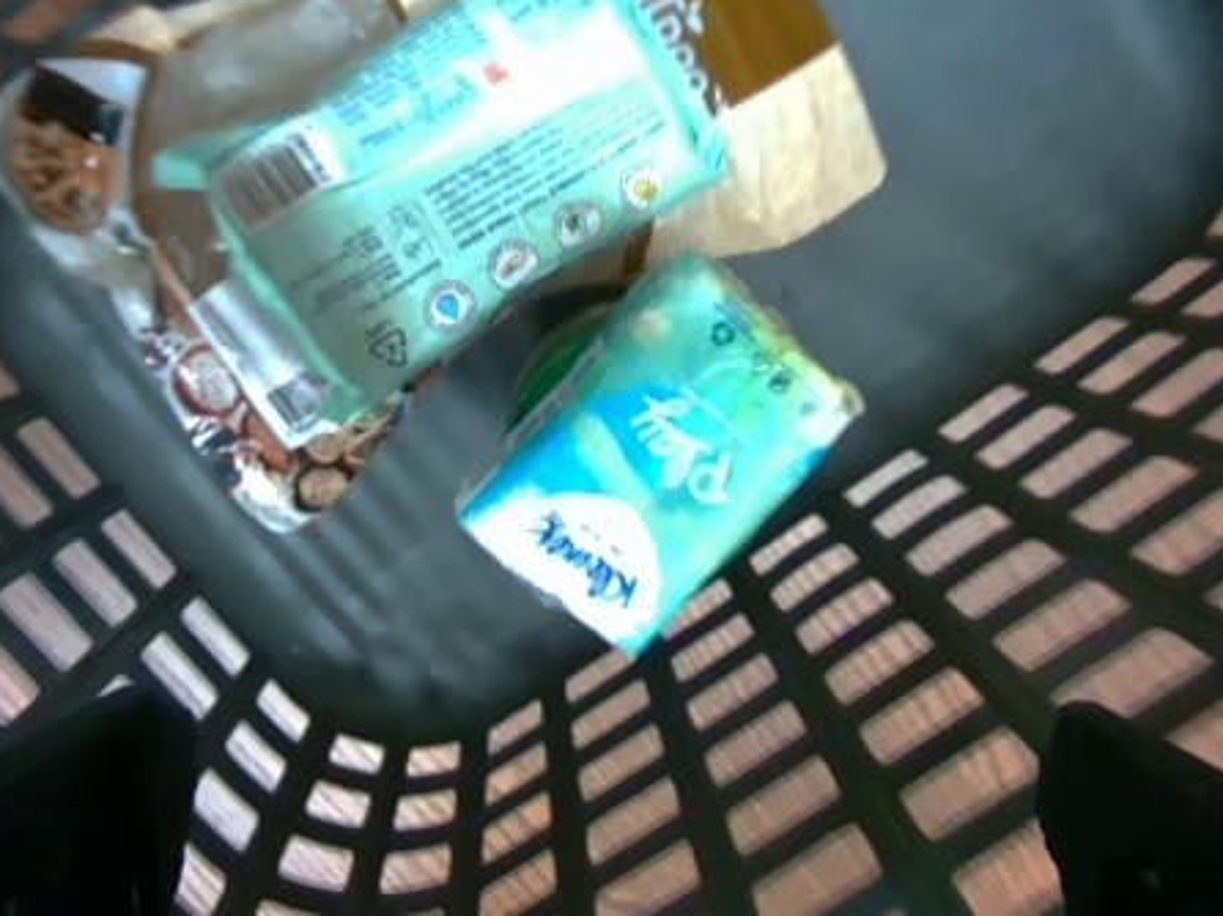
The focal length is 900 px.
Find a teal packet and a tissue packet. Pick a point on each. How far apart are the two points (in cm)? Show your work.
Teal packet: pixel (511, 135), depth ≈ 21.9 cm
Tissue packet: pixel (695, 418), depth ≈ 18.0 cm
Gap across the image ≈ 8.1 cm
Depth gap = 21.9 − 18.0 = 3.9 cm
Distance = √(gap across the image² + depth gap²) = √(8.1² + 3.9²) = 9.0 cm
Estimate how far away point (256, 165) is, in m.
0.209
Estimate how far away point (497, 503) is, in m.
0.183
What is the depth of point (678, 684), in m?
0.257
